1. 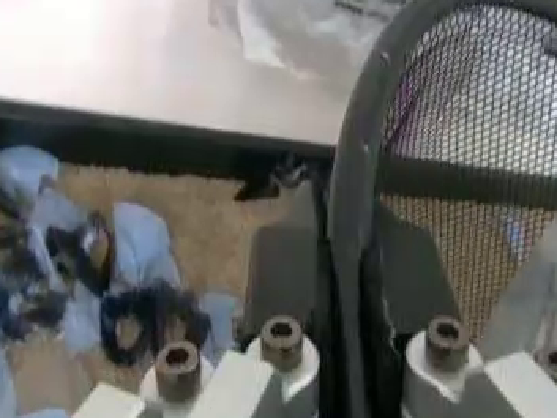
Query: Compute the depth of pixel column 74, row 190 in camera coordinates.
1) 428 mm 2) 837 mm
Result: 1
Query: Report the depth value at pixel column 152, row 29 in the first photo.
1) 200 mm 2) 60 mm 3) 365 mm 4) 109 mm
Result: 3
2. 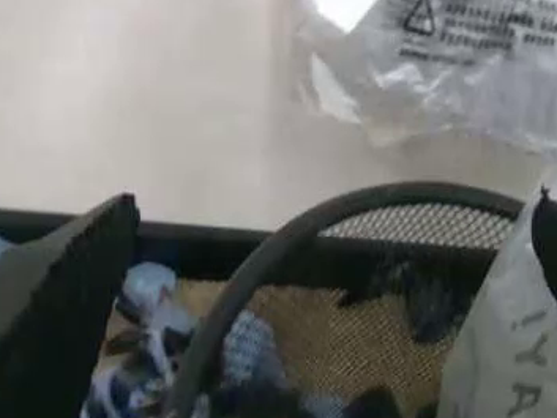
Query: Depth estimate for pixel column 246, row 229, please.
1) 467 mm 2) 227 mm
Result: 1
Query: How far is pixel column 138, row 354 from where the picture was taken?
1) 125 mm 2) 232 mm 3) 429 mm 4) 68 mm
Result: 3
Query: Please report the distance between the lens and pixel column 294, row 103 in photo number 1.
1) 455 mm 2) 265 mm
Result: 1
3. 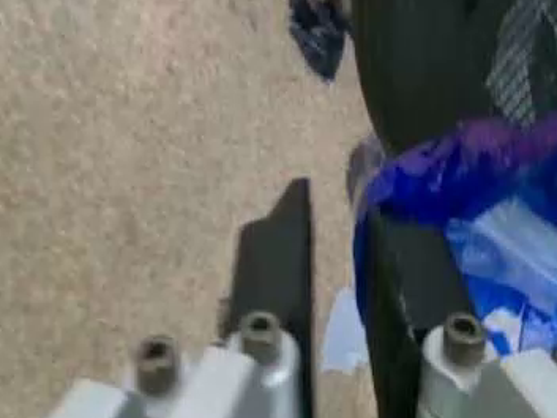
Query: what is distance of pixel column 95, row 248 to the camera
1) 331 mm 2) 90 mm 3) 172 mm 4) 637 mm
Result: 1
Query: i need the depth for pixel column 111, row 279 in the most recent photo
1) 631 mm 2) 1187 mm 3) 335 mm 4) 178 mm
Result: 3
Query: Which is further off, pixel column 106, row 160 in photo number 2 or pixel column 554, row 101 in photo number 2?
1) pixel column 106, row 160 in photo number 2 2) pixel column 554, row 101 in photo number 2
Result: 1
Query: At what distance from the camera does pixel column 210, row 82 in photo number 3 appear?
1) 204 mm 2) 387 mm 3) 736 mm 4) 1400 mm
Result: 2
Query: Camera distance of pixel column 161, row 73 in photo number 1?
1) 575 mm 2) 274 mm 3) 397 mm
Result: 3
